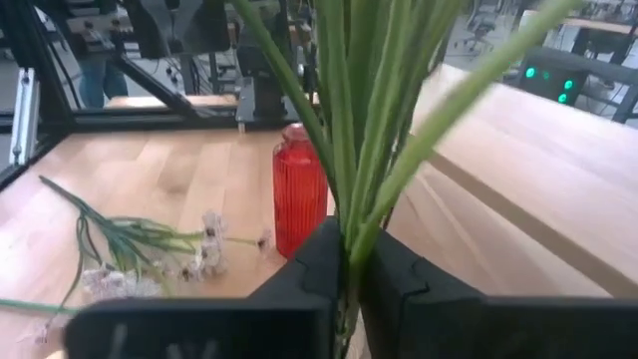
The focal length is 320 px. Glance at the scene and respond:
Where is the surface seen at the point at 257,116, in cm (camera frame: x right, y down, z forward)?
(-11.0, -11.2, 59.3)

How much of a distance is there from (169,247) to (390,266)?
304 mm

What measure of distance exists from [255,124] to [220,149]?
8.8 centimetres

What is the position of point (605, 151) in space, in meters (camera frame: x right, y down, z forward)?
(0.209, -0.019, 0.234)

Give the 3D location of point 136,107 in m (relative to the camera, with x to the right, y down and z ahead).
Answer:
(-0.343, -0.133, 0.608)

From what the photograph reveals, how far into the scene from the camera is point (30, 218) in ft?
1.20

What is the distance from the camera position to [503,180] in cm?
19.2

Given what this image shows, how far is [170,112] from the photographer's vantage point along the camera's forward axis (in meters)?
0.59

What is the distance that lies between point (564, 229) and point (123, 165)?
1.699 feet

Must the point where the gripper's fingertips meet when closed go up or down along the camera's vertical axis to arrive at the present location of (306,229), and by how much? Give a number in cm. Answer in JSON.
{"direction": "down", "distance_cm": 3.2}

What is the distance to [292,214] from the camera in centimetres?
30.9

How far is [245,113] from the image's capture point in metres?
0.59

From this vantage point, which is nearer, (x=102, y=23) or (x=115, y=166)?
(x=102, y=23)

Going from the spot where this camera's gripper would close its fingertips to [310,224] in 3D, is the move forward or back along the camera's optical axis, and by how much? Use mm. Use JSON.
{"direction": "forward", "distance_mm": 203}

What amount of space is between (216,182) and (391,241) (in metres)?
0.39

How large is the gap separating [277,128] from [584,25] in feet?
11.18

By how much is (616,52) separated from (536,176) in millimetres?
3523

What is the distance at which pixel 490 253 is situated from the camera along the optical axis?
0.35 m

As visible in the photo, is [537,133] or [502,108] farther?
[502,108]

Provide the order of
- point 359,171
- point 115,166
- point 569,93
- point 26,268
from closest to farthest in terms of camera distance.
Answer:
1. point 359,171
2. point 26,268
3. point 115,166
4. point 569,93

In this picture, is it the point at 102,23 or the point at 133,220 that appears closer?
the point at 102,23

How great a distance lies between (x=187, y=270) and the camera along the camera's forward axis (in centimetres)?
28.4

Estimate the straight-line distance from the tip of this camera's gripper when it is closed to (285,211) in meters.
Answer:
0.21

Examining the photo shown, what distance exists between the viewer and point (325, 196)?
0.31 metres

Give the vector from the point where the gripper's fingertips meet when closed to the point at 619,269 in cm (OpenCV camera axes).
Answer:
(11.8, 2.1, 2.8)

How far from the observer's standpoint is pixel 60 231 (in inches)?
13.77

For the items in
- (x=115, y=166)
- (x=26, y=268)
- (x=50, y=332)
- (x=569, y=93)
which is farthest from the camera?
(x=569, y=93)
